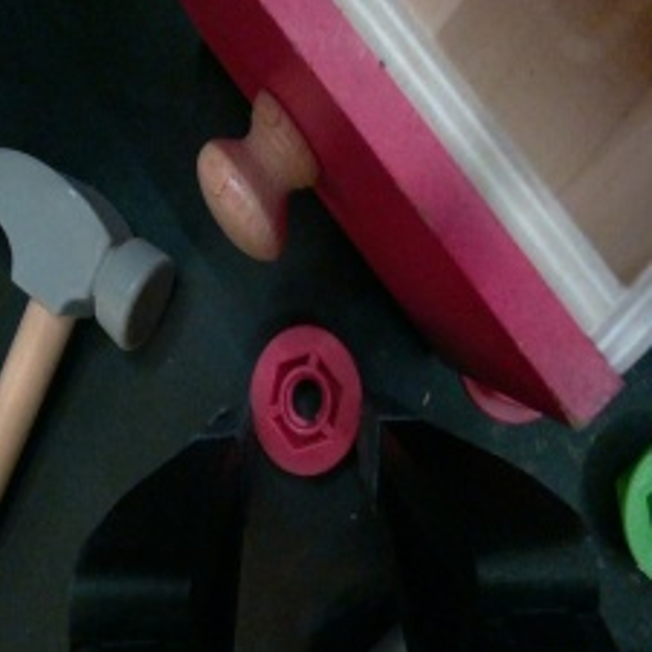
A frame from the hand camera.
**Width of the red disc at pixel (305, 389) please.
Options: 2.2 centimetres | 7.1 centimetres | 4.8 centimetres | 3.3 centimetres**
3.3 centimetres

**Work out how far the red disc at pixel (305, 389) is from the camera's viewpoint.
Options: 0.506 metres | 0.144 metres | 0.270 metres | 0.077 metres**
0.144 metres

